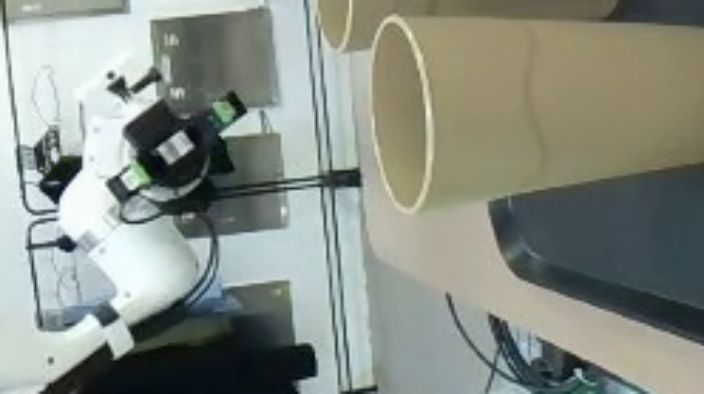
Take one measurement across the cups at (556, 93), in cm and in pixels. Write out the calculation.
True size ≈ 7.3 cm
Opposite edges: (556, 21), (556, 188)
Size in the image = 188 - 21 = 167 px
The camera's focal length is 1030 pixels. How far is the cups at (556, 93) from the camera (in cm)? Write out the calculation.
Depth = focal length * true size / size in the image = 1030 * 7.3 / 167 = 45.0 cm
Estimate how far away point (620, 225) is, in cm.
58.4
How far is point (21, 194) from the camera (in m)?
4.12
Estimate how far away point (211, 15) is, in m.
4.14
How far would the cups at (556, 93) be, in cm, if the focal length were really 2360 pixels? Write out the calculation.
Depth = focal length * true size / size in the image = 2360 * 7.3 / 167 = 103.2 cm
